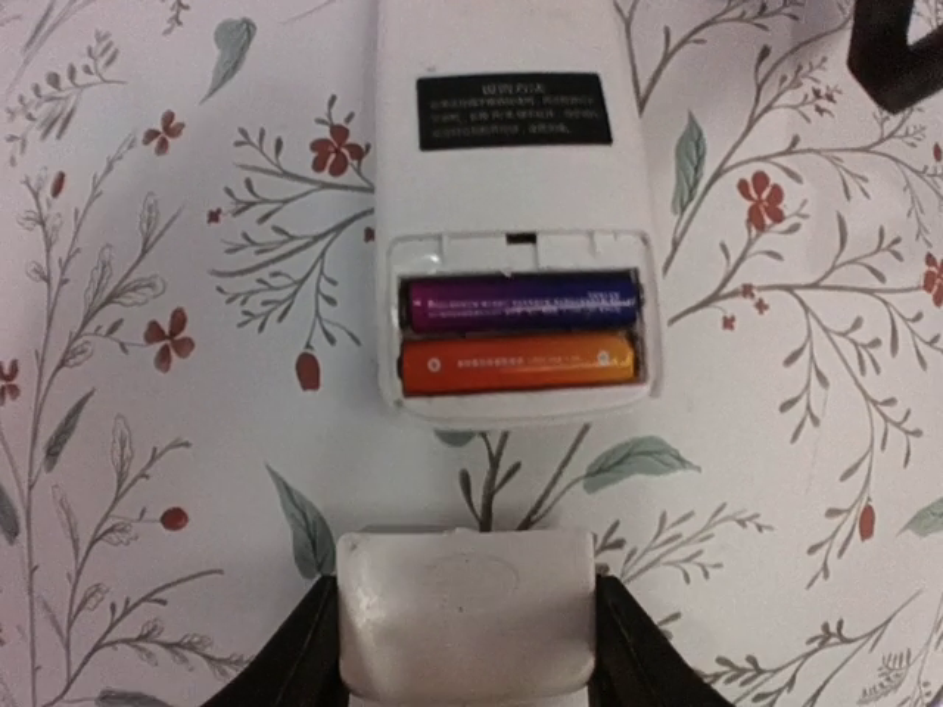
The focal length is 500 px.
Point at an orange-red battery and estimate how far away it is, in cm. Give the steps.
Position in the image: (453, 367)
Edges: (401, 369), (635, 358)
Apparent span = √((635 - 401)² + (369 - 358)²) = 234 px
Real span ≈ 4.3 cm
Depth = focal length × real span / apparent span = 500 × 4.3 / 234 = 9.2 cm
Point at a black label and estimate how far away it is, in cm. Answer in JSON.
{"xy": [492, 109], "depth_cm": 8.9}
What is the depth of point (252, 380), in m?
0.10
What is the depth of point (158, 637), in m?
0.10
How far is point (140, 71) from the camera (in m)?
0.11
